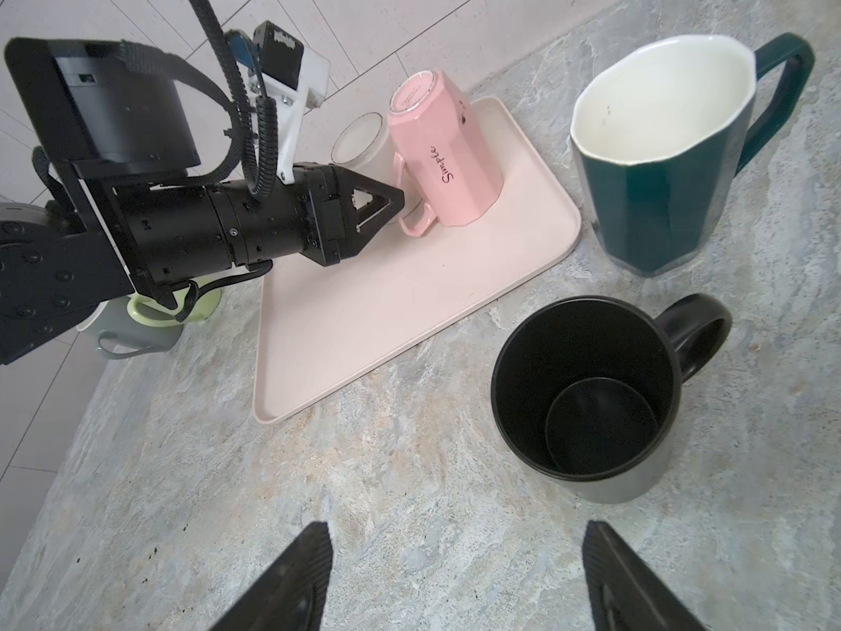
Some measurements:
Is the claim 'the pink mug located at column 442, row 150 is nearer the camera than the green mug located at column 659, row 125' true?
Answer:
No.
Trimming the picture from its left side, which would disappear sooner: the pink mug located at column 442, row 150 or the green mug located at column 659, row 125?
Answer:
The pink mug.
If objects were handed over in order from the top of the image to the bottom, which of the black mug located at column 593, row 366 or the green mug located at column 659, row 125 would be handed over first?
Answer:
The green mug.
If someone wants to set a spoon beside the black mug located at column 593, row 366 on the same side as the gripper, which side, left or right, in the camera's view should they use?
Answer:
Left.
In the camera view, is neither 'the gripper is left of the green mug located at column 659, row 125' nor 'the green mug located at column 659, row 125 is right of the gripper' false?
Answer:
Yes.
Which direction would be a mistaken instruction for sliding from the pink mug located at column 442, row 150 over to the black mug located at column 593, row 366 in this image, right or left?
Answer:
Left.
